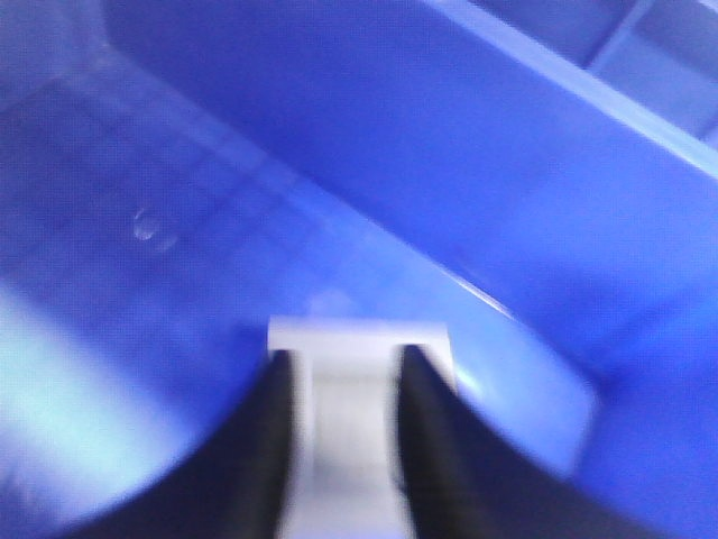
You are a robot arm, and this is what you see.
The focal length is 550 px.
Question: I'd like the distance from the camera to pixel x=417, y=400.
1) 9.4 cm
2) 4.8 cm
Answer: 1

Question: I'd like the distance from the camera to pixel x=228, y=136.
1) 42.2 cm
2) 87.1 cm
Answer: 1

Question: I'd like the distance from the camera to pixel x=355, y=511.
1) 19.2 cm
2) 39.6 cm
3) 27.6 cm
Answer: 1

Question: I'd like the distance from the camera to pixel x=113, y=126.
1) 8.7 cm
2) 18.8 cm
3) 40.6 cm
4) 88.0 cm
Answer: 3

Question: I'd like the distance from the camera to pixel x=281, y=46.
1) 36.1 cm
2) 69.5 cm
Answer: 1

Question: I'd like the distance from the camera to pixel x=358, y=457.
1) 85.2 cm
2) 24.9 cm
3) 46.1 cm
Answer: 2

